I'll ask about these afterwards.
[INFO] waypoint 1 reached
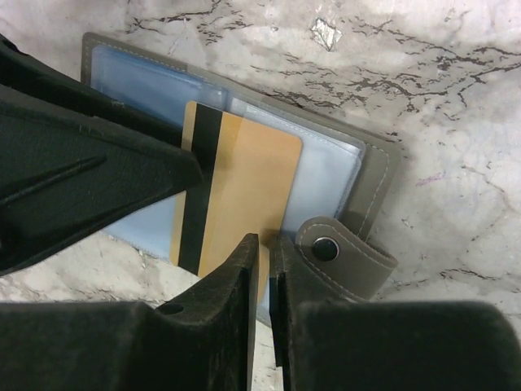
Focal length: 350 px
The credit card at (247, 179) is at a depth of 0.153 m.
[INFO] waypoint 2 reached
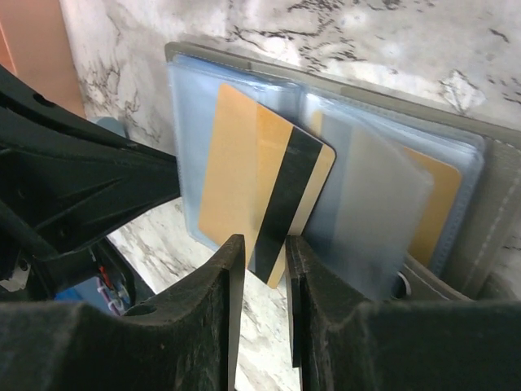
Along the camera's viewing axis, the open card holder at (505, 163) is 0.087 m out.
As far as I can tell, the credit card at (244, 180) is 0.156 m from the camera.
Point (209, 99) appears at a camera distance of 0.154 m.
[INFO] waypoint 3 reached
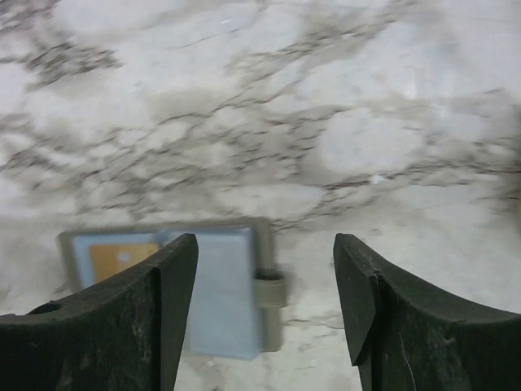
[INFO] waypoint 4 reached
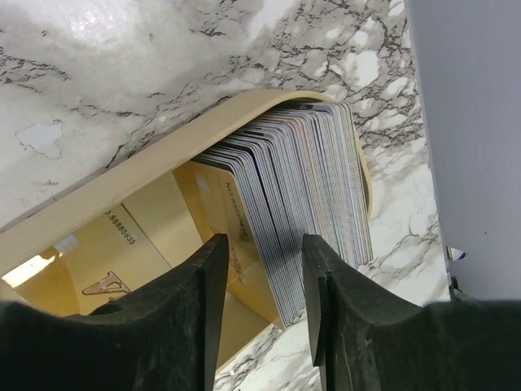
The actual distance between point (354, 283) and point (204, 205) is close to 0.090 m.
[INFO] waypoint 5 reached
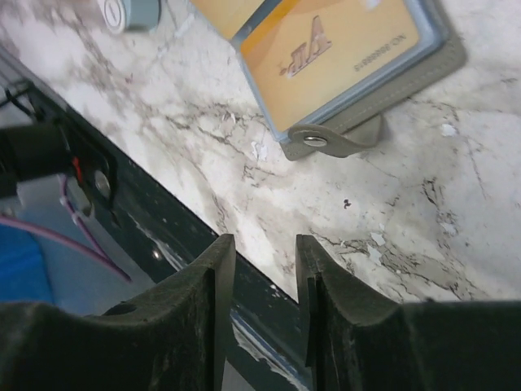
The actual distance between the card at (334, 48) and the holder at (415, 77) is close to 0.038 m.
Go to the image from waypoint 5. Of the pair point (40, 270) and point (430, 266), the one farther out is point (40, 270).
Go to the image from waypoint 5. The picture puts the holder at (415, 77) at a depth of 0.144 m.
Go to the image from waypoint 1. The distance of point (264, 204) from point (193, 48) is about 0.075 m.
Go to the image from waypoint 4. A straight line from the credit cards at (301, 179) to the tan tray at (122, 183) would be 0.068 m long.
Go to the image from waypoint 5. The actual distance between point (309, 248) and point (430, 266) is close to 0.085 m.
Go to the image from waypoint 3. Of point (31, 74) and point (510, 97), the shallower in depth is point (510, 97).
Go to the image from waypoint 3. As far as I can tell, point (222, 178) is 0.248 m from the camera.
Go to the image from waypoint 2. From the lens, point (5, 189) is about 0.156 m away.
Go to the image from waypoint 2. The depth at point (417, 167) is 0.102 m.
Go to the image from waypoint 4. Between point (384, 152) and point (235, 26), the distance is 0.136 m.
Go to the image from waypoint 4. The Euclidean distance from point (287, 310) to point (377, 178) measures 0.133 m.
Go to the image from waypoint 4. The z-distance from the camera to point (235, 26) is 0.171 m.
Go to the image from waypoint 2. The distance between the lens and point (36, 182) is 0.165 m.
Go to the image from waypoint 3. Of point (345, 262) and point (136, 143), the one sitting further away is point (136, 143).
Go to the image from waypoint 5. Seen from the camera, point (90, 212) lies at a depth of 0.458 m.
